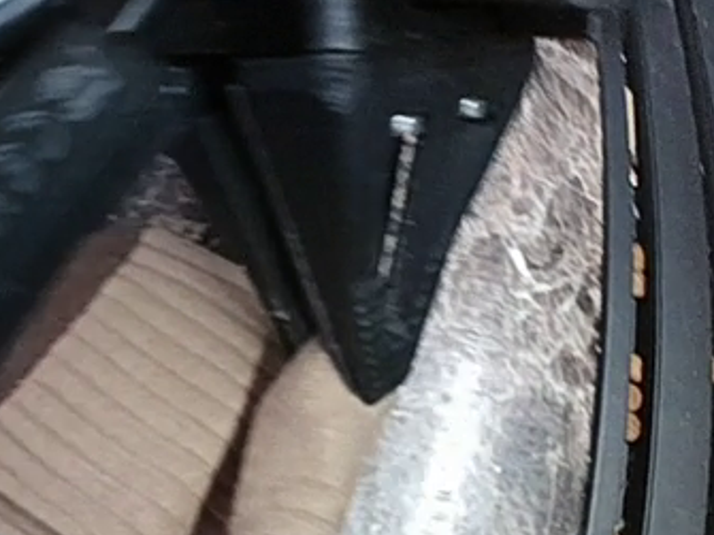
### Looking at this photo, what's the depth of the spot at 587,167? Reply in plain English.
Looks like 22.4 cm.

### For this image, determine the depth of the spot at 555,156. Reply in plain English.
It's roughly 22.3 cm from the lens.

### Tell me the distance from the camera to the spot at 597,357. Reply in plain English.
It's 19.3 cm away.

